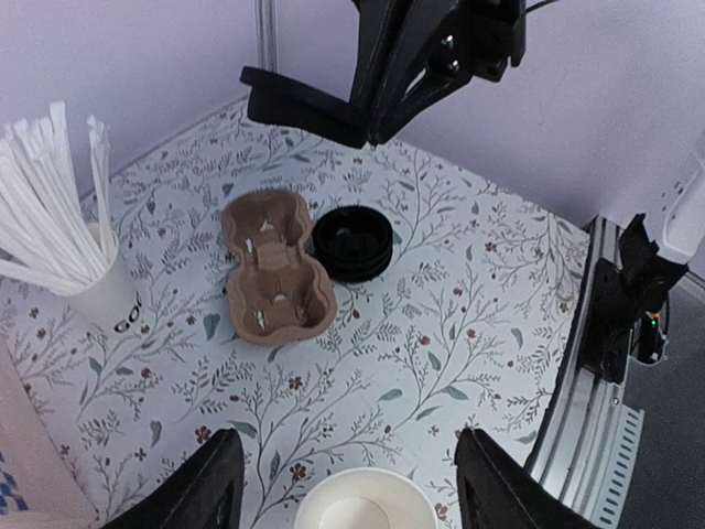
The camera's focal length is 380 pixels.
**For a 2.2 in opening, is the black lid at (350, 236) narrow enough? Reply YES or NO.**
NO

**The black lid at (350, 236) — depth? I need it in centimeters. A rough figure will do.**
about 43 cm

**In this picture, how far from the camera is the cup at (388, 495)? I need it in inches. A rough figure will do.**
about 9 in

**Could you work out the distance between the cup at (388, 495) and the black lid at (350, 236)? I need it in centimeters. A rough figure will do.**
about 28 cm

